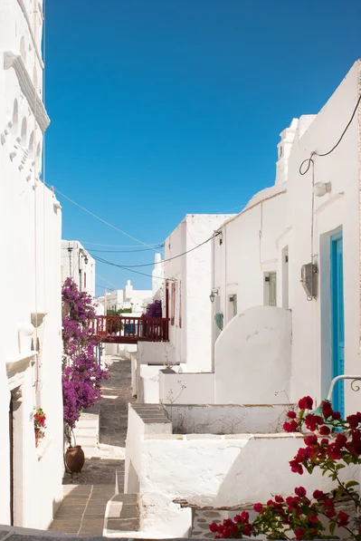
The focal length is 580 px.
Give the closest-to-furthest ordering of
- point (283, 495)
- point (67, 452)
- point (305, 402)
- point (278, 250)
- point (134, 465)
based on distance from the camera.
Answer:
point (305, 402) < point (283, 495) < point (134, 465) < point (278, 250) < point (67, 452)

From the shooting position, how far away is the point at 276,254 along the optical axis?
9.34 m

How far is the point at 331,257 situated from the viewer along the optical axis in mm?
5586

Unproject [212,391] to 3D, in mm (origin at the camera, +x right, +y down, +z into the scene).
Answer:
(583, 2234, 10744)

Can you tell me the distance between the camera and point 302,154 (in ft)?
21.4

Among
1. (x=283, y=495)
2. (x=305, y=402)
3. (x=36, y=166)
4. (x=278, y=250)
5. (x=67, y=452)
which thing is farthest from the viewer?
(x=67, y=452)

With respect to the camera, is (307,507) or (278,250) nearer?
(307,507)

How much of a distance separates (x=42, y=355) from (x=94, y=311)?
639cm

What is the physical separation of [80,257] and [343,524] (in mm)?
16739

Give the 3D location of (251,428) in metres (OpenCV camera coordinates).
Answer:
(0.68, 1.51, 5.59)

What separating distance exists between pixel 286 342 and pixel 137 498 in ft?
9.55

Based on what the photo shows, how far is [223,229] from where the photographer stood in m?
13.7

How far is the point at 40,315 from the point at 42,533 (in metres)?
5.80

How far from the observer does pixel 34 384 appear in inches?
309

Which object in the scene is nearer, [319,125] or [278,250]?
[319,125]

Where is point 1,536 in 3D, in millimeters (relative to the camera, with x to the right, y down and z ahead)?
(-559, 827, 1820)

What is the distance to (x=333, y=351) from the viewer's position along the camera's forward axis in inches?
217

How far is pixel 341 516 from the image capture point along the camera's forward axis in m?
3.25

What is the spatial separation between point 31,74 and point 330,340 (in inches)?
196

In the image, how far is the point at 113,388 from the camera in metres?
23.9

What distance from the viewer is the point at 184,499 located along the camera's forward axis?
4.33m

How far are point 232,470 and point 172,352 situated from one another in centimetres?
1512

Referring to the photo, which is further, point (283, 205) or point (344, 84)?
point (283, 205)
